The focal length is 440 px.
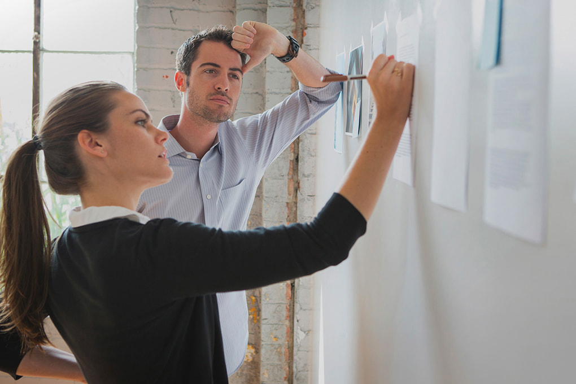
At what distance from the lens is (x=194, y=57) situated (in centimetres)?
152

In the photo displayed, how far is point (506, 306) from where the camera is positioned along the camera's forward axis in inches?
19.7

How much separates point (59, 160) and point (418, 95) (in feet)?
2.46

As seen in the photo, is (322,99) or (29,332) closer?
(29,332)

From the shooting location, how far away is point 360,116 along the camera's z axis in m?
1.18

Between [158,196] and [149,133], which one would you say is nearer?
[149,133]

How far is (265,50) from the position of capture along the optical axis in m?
1.39

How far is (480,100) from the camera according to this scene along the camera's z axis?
1.78 ft

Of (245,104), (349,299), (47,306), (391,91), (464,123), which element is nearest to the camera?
(464,123)

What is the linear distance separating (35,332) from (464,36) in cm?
103

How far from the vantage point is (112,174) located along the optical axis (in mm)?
915

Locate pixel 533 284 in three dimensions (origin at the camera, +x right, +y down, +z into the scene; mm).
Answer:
(250, 94, 444)

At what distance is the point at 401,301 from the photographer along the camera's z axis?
2.79 ft

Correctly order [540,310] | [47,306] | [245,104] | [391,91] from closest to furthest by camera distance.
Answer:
1. [540,310]
2. [391,91]
3. [47,306]
4. [245,104]

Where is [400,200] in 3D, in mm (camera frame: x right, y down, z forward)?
(227, 17, 880)

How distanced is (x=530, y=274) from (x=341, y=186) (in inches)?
14.5

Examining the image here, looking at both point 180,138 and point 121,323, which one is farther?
point 180,138

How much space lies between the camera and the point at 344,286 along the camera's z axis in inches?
56.9

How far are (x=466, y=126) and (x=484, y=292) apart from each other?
0.22 metres

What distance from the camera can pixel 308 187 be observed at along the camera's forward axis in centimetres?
229

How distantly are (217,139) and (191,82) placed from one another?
22cm

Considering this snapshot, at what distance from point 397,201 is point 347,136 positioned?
1.77 feet

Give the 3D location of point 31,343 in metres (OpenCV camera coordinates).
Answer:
(-0.60, 0.36, 1.02)
